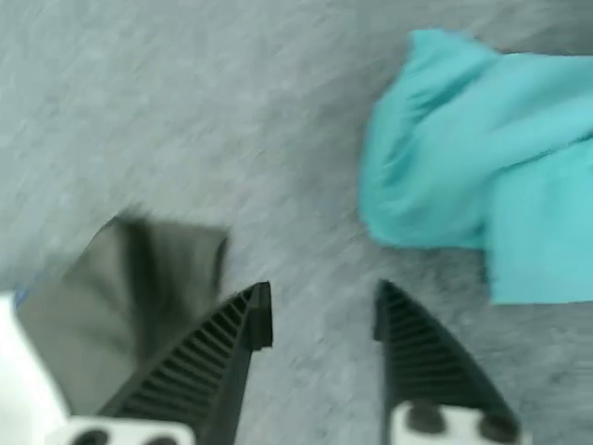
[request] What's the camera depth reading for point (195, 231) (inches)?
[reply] 10.3
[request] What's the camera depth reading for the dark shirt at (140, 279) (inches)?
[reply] 9.3
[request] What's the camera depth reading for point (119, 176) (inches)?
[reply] 10.9
